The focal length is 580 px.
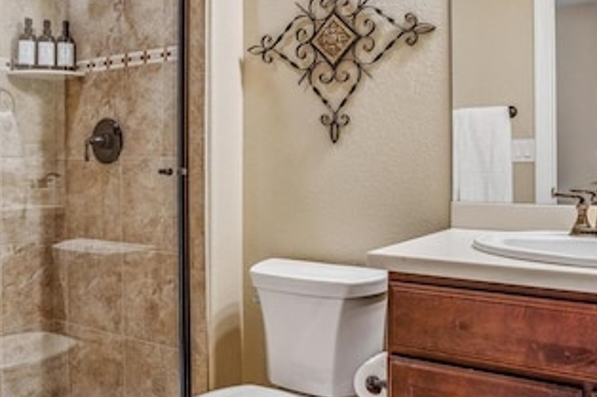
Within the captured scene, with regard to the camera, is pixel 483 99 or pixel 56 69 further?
pixel 56 69

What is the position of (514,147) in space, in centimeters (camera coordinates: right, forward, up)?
(59, 160, 14)

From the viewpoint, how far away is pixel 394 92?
68.8 inches

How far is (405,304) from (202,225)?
1.00 meters

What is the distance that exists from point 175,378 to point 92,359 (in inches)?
14.6

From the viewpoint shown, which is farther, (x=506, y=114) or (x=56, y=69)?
(x=56, y=69)

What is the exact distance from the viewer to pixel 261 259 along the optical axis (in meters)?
2.05

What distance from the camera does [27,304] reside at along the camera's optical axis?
2192 millimetres

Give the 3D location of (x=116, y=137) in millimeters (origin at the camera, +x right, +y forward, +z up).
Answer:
(-674, 2147, 228)

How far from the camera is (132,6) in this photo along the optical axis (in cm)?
209

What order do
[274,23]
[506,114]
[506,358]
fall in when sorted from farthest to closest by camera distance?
1. [274,23]
2. [506,114]
3. [506,358]

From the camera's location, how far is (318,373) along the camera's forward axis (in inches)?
64.3

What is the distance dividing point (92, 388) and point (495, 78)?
1.79 metres

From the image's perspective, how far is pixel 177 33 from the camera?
2033 millimetres

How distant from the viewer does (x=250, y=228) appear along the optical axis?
6.81 ft

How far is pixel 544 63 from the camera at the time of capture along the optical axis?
1560 millimetres

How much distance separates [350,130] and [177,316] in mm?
901

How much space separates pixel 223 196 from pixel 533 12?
3.64 feet

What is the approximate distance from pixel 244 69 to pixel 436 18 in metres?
0.69

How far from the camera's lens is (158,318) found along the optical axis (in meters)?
2.11

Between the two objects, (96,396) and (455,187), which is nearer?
(455,187)

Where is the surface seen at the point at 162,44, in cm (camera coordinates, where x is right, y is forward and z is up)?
(-49, 206, 55)

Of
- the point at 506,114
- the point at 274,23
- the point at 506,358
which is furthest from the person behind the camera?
the point at 274,23
